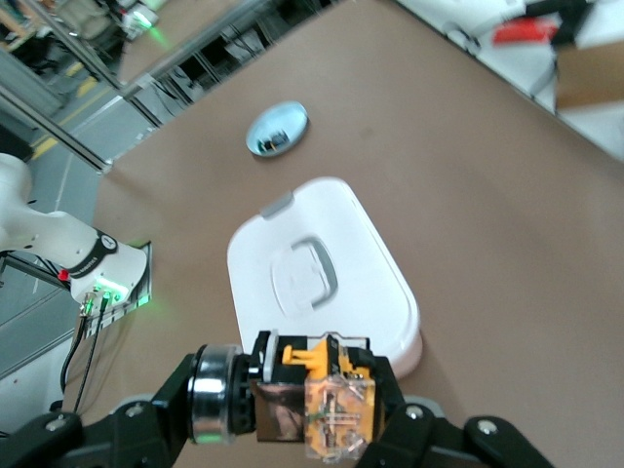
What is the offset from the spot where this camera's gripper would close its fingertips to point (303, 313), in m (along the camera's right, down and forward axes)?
(-0.003, 0.043, 0.337)

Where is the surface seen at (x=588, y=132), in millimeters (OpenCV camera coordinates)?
(454, -172, 619)

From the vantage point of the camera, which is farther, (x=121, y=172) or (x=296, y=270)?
(x=121, y=172)

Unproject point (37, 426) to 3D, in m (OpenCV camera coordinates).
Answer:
(-0.077, 0.053, 0.104)

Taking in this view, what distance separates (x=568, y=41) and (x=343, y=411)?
33.69 inches

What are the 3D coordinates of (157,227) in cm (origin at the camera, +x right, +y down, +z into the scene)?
(-44.1, -2.3, 105.8)

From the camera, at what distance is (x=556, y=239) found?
21.86 inches

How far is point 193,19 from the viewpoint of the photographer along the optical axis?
6.421ft

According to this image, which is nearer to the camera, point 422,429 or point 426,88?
point 422,429

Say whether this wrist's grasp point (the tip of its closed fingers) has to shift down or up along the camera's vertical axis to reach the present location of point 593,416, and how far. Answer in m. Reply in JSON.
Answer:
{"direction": "down", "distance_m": 0.150}

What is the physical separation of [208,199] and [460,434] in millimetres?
979

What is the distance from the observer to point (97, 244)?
0.88m

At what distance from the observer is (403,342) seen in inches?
16.76

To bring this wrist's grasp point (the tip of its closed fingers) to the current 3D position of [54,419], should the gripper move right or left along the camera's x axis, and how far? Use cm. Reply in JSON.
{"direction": "left", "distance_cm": 6.2}

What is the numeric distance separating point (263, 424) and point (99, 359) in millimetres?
921

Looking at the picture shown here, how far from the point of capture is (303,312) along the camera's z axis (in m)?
0.50

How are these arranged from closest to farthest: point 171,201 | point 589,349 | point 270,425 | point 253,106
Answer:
point 270,425
point 589,349
point 171,201
point 253,106

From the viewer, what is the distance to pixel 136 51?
2.13 m

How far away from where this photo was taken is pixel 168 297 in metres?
0.88

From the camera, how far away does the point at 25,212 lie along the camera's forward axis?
29.73 inches

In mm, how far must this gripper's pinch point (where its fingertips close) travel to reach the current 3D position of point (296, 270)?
381

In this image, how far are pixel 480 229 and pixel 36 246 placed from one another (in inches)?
34.26

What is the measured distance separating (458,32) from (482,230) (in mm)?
570

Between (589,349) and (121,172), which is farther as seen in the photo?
(121,172)

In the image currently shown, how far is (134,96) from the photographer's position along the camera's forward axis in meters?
1.94

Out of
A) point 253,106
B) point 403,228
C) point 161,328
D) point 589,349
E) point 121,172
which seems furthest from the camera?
point 121,172

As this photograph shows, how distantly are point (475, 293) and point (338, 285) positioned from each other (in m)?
0.22
